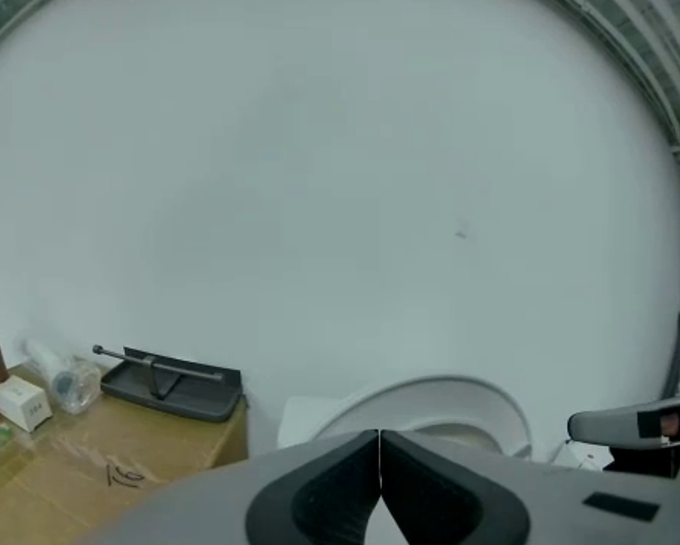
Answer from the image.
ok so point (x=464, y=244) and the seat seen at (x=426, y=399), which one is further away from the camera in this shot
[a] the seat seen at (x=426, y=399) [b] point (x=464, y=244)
[b] point (x=464, y=244)
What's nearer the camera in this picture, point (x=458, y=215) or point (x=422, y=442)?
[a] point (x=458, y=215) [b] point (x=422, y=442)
[b] point (x=422, y=442)
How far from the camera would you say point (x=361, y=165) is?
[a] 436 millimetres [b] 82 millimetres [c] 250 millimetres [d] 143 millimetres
[a] 436 millimetres
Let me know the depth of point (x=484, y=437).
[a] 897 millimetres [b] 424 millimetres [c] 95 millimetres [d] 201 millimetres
[d] 201 millimetres
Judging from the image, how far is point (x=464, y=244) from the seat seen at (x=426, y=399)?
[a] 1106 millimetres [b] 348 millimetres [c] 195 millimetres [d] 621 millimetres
[b] 348 millimetres
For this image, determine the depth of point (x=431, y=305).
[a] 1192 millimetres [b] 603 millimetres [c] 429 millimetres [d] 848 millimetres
[c] 429 millimetres
